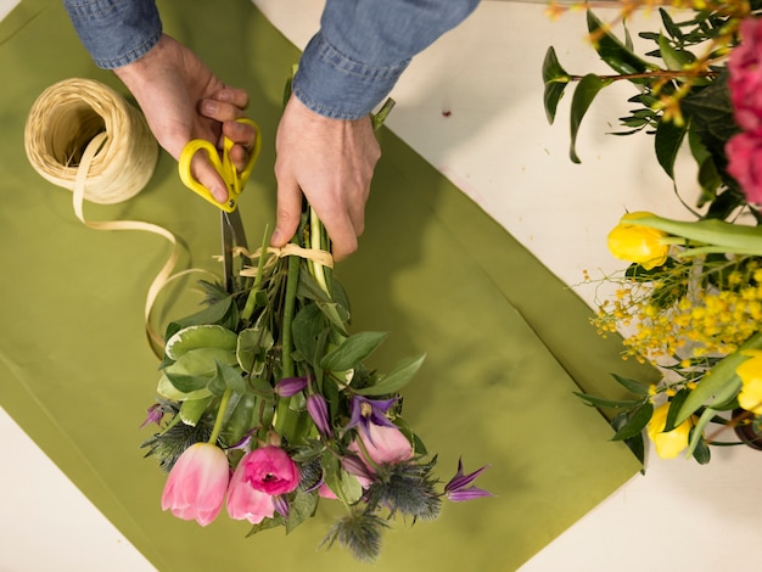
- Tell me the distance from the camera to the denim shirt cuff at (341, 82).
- 920 millimeters
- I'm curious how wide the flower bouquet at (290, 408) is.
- 283 millimeters
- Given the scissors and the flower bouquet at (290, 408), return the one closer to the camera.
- the flower bouquet
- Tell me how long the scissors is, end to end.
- 175 millimeters
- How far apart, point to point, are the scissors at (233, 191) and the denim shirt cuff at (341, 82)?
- 212 millimeters
